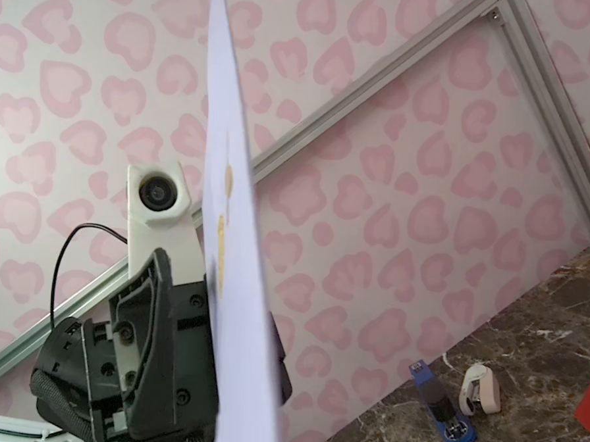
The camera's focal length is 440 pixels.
How far off is pixel (249, 89) from whoever took this picture? (in centimeters) Roughly is fine. Answer in JSON. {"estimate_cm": 67}
How long would a straight line from pixel (545, 383) to pixel (355, 170) be? (in centimeters) Roughly is fine. Answer in JSON. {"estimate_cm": 37}
How much further from the camera does pixel (545, 383) appear to be than pixel (83, 369)? (in centimeters) Roughly is fine. Answer in JSON. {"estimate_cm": 29}
Pixel (355, 170) is it farther from camera than pixel (145, 284)? Answer in JSON. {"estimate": true}
how far away is pixel (559, 98) from the camera in this shot
(in centimeters) Roughly is fine. Answer in JSON. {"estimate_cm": 72}
the depth at pixel (180, 42)? (in centimeters) Roughly is fine. Answer in JSON. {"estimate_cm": 65}
How far off is pixel (249, 89) from pixel (83, 369)? (in centimeters) Roughly is fine. Answer in JSON. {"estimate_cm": 49}
